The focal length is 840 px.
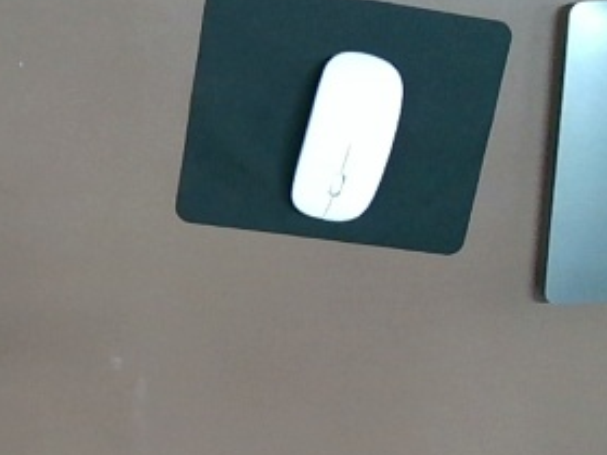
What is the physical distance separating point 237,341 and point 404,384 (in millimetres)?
131

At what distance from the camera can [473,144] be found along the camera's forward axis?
1.975ft

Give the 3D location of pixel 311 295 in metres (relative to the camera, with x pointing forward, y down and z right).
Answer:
(0.602, 0.049, 0.004)

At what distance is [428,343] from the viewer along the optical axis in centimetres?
63.2

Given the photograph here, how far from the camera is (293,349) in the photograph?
0.609 meters

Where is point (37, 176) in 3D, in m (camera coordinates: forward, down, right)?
(0.539, -0.034, -0.176)

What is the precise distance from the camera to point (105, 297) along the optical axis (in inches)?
22.39

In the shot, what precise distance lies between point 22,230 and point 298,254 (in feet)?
0.623

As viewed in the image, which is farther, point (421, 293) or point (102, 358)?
point (421, 293)

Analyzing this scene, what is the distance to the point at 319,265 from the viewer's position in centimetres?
59.8

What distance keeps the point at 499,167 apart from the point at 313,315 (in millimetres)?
165

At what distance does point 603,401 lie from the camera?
2.218 feet

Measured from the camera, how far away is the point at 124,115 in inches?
21.38

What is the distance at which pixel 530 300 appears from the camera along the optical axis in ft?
2.103

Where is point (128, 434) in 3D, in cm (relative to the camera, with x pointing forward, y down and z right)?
(59.7, 15.1, -12.7)

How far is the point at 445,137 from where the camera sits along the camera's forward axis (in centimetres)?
59.6

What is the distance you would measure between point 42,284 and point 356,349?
0.755 feet

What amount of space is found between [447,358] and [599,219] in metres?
0.144

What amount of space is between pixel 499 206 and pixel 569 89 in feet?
0.295
